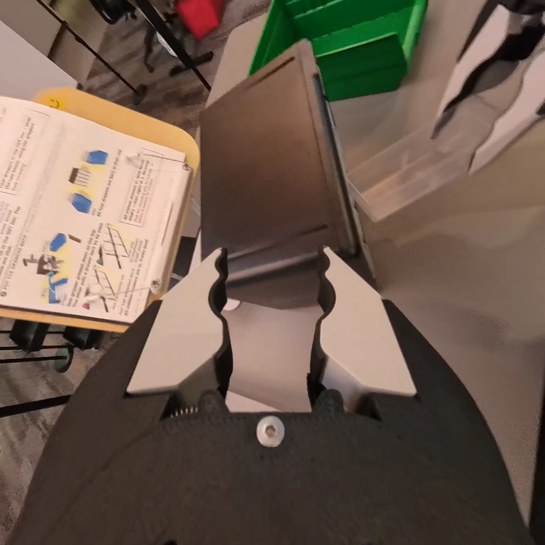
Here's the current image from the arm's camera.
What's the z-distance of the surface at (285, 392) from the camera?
I'd estimate 0.387 m.
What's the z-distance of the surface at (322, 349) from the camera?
I'd estimate 0.071 m.
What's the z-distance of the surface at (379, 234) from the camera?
I'd estimate 0.376 m.
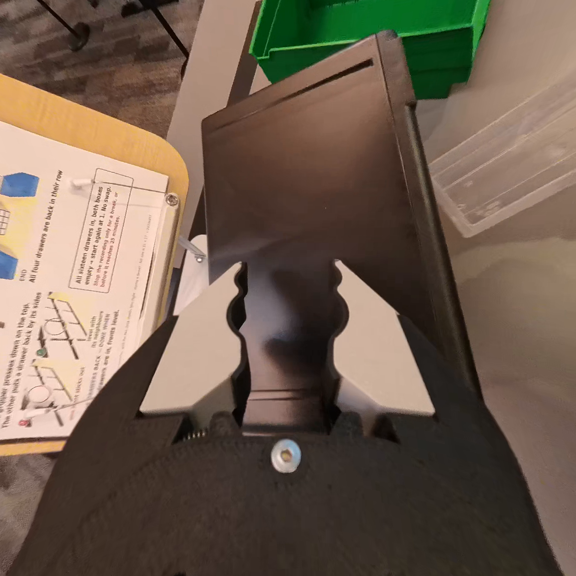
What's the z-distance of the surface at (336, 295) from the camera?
I'd estimate 0.103 m.
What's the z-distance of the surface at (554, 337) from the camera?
I'd estimate 0.275 m.
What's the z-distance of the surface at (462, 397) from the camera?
I'd estimate 0.064 m.
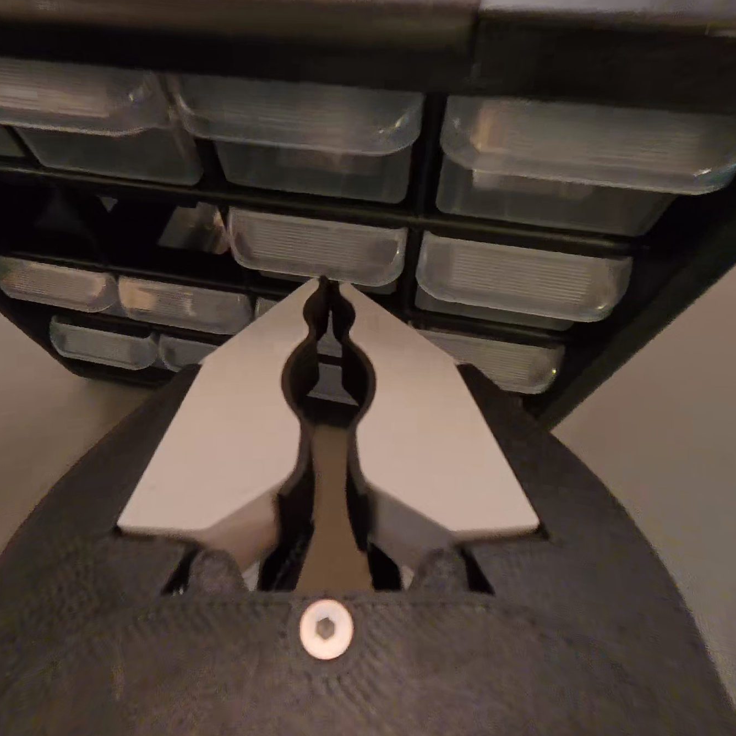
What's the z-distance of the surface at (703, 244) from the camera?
I'd estimate 0.098 m.
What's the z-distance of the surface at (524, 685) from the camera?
I'd estimate 0.051 m.
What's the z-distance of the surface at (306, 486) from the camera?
I'd estimate 0.082 m.
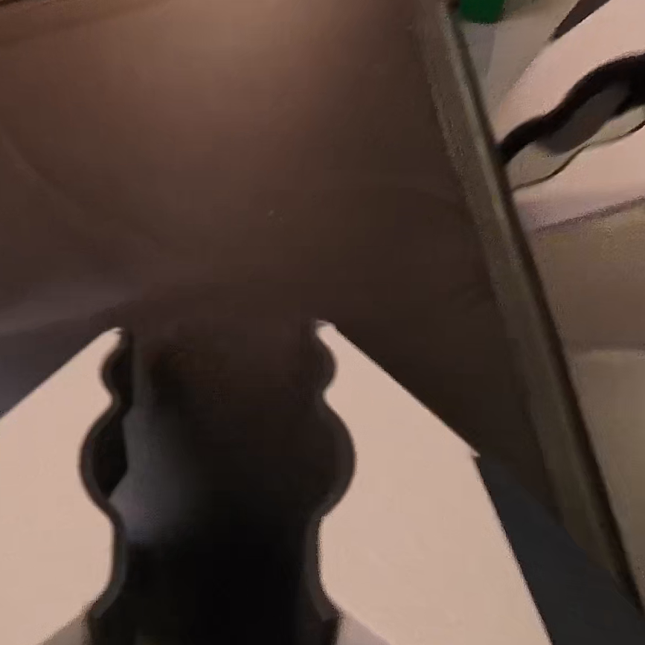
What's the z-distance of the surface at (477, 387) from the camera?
I'd estimate 0.154 m.
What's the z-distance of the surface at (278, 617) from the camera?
I'd estimate 0.135 m.
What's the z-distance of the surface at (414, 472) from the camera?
I'd estimate 0.092 m.
